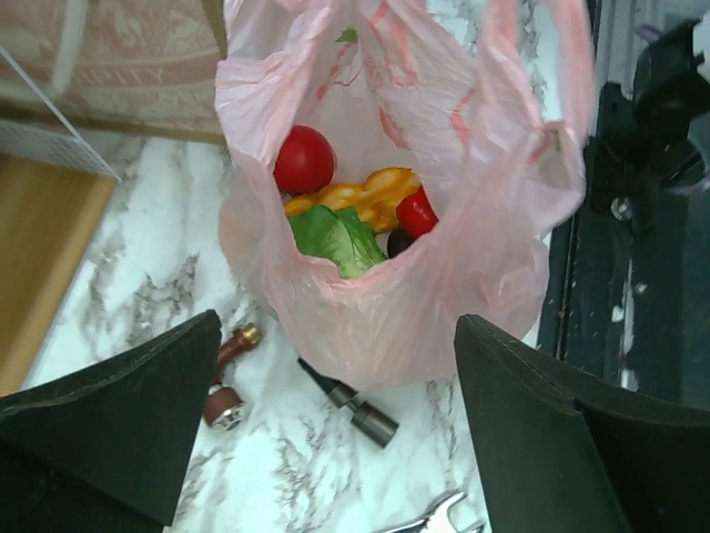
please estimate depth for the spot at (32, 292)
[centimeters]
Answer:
Around 44.0 cm.
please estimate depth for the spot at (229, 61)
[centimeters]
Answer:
Around 20.7 cm.
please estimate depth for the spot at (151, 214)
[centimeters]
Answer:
Around 48.6 cm.
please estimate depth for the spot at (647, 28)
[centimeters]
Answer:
Around 61.1 cm.
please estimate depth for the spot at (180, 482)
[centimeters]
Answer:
Around 11.6 cm.
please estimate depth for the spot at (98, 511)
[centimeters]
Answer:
Around 7.9 cm.
